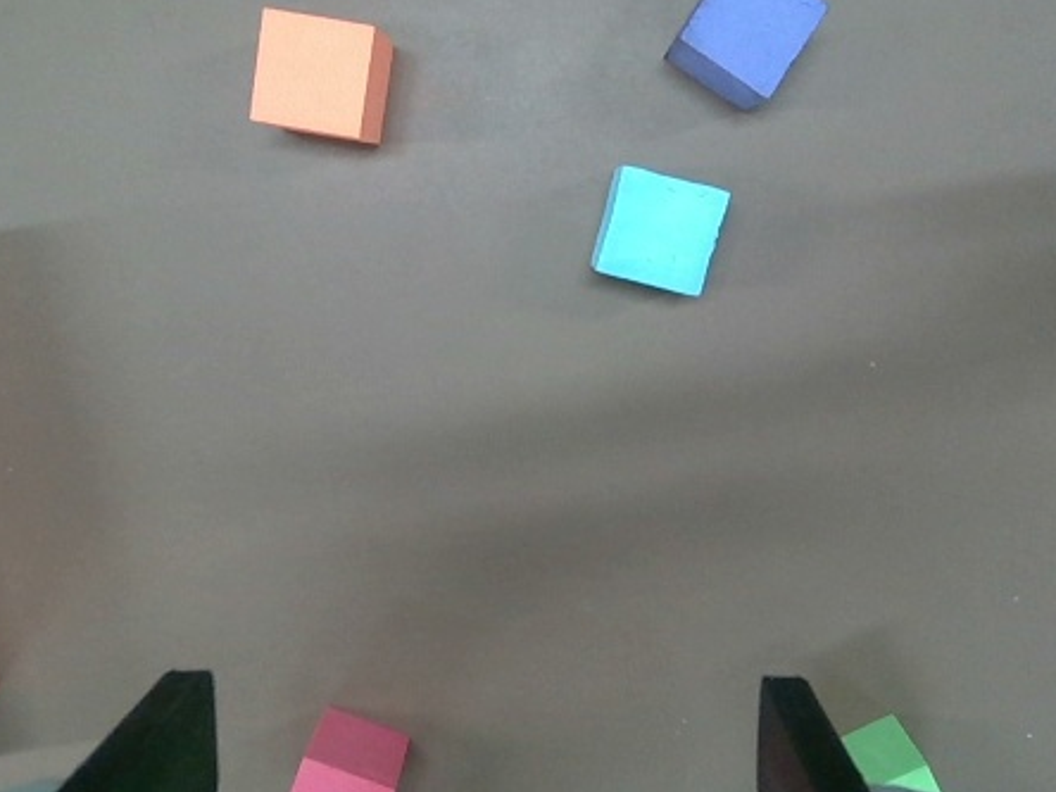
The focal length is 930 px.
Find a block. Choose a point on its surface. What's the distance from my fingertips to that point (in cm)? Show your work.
Where the fingertips would meet: pixel (491, 696), depth ≈ 16.4 cm
Block: pixel (757, 17), depth ≈ 48.2 cm
Ahead = object depth - fingertip depth = 48.2 - 16.4 = 31.8 cm
Right of the fingertips ≈ 11.9 cm
Down from the fingertips ≈ -23.6 cm
Straight-line distance = sqrt(ahead^2 + right^2 + down^2) = sqrt(31.8^2 + 11.9^2 + (-23.6)^2) = 41.3 cm
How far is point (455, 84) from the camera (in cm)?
54.6
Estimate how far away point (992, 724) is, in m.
0.609
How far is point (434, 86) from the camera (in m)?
0.546
